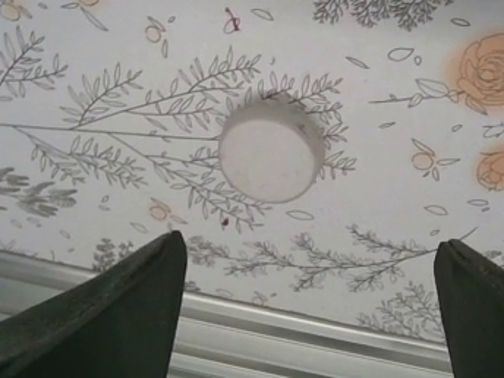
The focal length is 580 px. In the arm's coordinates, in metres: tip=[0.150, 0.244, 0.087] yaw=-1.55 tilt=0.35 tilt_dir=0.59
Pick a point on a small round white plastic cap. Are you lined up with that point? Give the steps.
Small round white plastic cap: at (271, 151)
Where the gripper would land: (350, 111)
Gap right in the image ~ -0.026 m
Gap up in the image ~ -0.012 m
Image right, in the arm's axes = (cos(yaw), sin(yaw)) = (cos(-1.55), sin(-1.55)) = (0.021, -1.000)
Image up, in the arm's axes = (-sin(yaw), cos(yaw)) = (1.000, 0.021)
Move = gap right * image right + gap up * image up = -0.026 * (0.021, -1.000) + (-0.012) * (1.000, 0.021) = (-0.013, 0.026) m
New position = tip + move = (0.150, 0.244) + (-0.013, 0.026) = (0.137, 0.270) m
Distance to move = sqrt((-0.013)**2 + 0.026**2) = 0.029 m
Lined up (within 0.02 m)? 0.029 >= 0.02, so no
